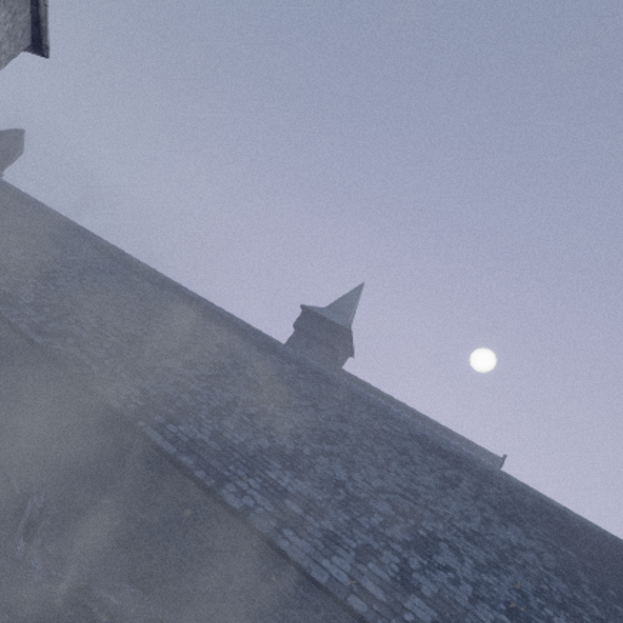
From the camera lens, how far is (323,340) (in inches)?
1287

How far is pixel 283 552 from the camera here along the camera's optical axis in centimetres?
1048

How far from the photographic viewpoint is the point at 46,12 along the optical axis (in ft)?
23.7

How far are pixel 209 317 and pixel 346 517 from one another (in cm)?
1207

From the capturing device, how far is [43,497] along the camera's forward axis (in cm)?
1037

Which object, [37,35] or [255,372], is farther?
[255,372]

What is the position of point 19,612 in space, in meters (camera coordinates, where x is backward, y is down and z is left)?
(-5.91, 4.32, 4.18)

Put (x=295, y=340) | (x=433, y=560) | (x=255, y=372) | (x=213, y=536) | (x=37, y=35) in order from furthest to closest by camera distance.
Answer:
(x=295, y=340), (x=255, y=372), (x=433, y=560), (x=213, y=536), (x=37, y=35)

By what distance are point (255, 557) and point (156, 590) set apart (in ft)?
8.52

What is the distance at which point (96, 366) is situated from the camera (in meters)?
14.5

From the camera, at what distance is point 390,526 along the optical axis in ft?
40.8

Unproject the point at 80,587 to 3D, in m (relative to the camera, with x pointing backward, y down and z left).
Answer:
(-7.05, 4.65, 3.87)

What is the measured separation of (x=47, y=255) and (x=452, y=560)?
69.9 feet

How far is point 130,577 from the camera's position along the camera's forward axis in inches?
422

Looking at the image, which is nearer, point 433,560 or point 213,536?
point 213,536

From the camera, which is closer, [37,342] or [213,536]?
[213,536]

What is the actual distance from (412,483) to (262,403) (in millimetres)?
5501

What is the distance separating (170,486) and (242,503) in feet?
6.79

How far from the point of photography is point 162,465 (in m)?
12.1

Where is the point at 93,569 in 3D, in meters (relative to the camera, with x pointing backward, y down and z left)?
(-9.50, 5.82, 4.90)

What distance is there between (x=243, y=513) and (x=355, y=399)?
8.32m

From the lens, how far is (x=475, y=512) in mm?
14217

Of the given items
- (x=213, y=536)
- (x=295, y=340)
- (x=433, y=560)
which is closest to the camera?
(x=213, y=536)
